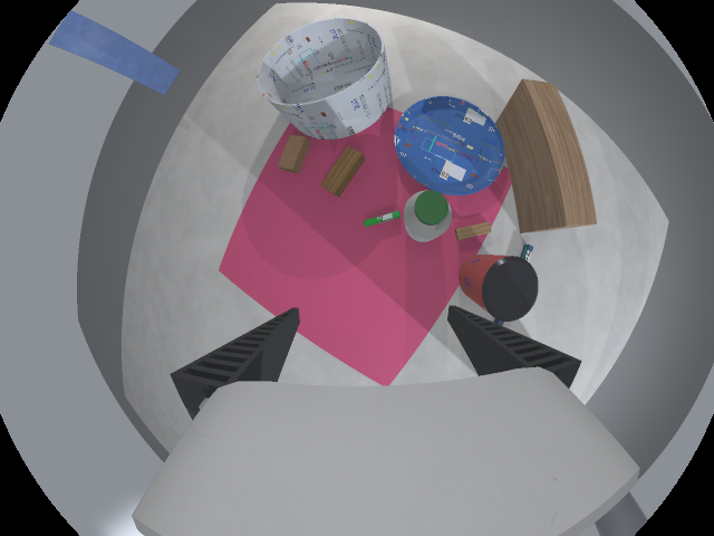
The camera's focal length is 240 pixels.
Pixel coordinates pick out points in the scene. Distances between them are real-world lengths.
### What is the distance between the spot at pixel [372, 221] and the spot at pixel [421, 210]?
~0.138 m

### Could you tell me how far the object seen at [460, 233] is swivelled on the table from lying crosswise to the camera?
~14 deg

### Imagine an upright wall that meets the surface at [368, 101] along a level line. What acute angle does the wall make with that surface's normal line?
~90 deg

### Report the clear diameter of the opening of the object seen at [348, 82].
~0.182 m

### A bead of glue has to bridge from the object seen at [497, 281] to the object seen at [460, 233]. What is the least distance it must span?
~0.026 m

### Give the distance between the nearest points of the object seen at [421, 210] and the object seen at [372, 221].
~0.007 m

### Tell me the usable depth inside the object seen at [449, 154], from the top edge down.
~0.013 m

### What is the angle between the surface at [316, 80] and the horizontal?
~0 deg

